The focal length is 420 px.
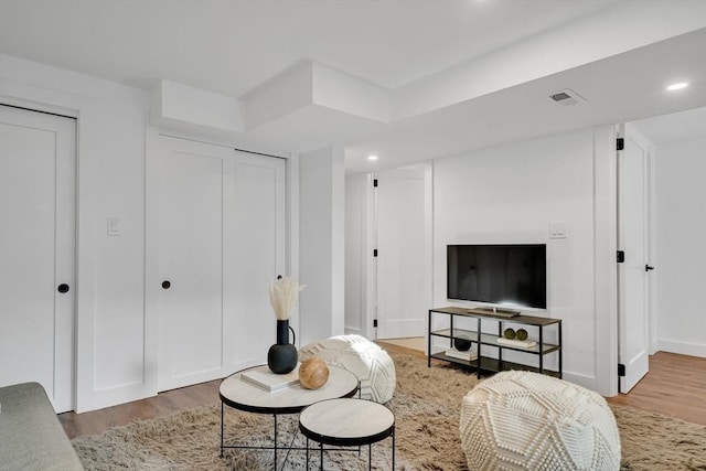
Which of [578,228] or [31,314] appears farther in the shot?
[578,228]

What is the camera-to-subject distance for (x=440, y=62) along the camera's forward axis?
275 cm

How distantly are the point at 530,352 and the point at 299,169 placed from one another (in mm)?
2744

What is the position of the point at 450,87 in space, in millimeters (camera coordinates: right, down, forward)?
(656, -993, 2820)

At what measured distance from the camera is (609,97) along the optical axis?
2.63 m

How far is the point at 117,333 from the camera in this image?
3109mm

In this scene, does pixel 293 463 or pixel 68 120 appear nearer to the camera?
pixel 293 463

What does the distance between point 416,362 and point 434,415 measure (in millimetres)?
1314

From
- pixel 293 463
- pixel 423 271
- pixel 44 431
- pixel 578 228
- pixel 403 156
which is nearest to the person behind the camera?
pixel 44 431

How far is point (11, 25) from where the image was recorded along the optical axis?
2.34 meters

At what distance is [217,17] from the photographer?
2.24 metres

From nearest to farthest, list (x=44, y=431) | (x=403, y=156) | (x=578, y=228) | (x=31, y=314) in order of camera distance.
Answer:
(x=44, y=431), (x=31, y=314), (x=578, y=228), (x=403, y=156)

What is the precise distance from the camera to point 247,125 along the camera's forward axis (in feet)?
11.4

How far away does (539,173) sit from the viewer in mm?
3619

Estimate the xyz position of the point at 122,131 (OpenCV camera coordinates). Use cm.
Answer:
(-173, -78, 316)

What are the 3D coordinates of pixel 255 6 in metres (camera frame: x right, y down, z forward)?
(-0.50, -1.17, 2.14)

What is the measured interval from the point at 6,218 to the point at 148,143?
1.05m

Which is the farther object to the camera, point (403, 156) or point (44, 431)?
point (403, 156)

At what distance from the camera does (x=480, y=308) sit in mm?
3904

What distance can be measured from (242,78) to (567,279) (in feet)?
9.83

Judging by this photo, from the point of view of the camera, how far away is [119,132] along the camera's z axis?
10.3 ft

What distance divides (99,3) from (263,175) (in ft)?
6.95

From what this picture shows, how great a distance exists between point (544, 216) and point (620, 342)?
3.72 feet
